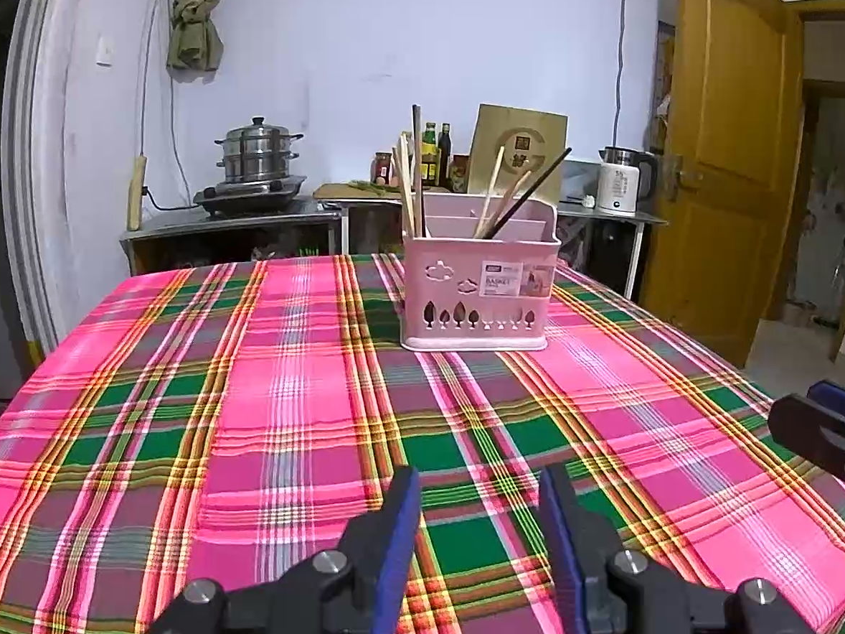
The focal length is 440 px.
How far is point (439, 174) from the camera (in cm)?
158.4
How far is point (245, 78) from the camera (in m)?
1.26
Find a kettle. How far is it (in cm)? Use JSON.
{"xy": [617, 195], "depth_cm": 136.3}
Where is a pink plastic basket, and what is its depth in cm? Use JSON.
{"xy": [469, 293], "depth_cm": 40.4}
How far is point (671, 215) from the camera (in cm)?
151.1
